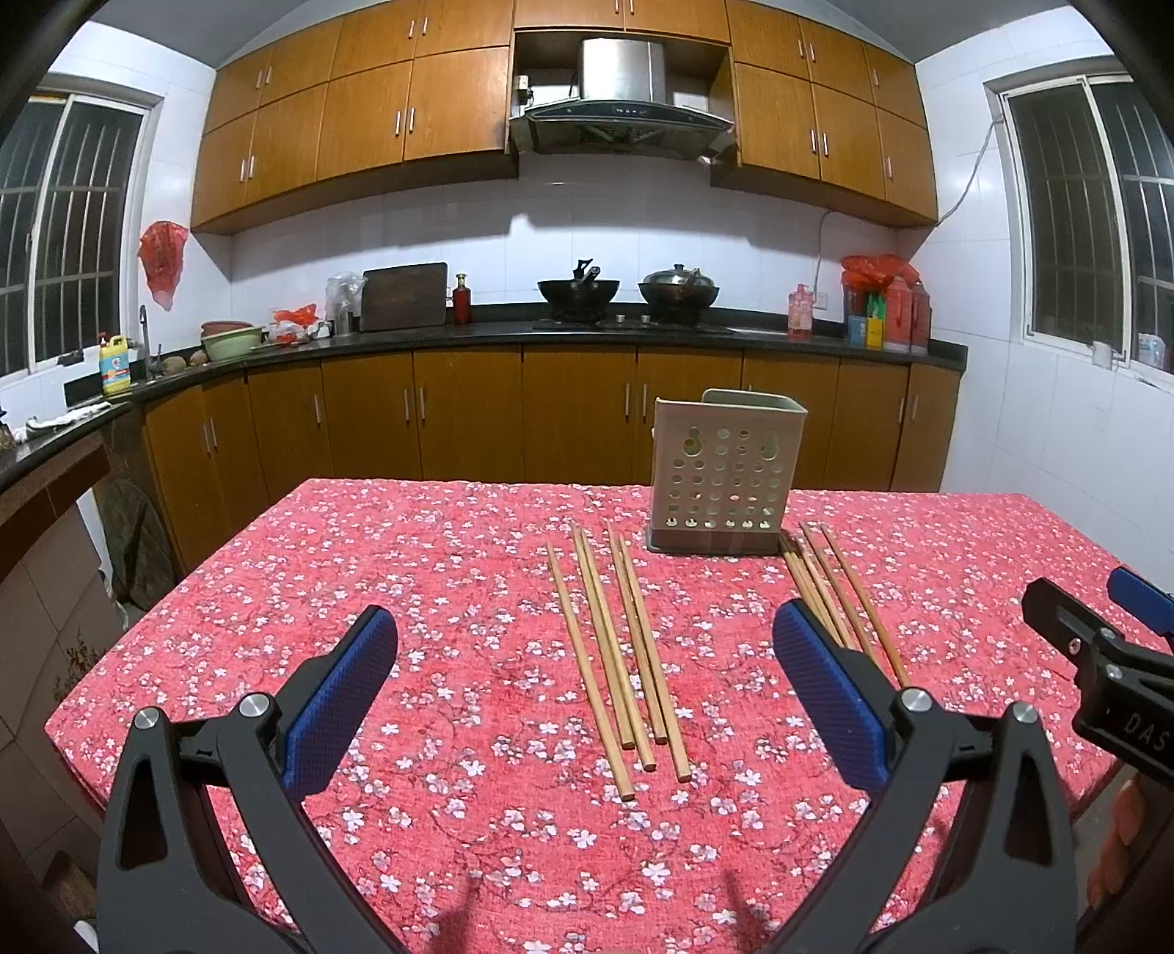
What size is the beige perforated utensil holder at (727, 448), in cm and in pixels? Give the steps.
Physical size ≈ 15.5 cm
Edge pixels: (721, 554), (732, 390)
Size in pixels = √((732 − 721)² + (554 − 390)²) = 164 px
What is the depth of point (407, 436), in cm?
150.8
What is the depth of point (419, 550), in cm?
40.4
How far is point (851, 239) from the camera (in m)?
1.807
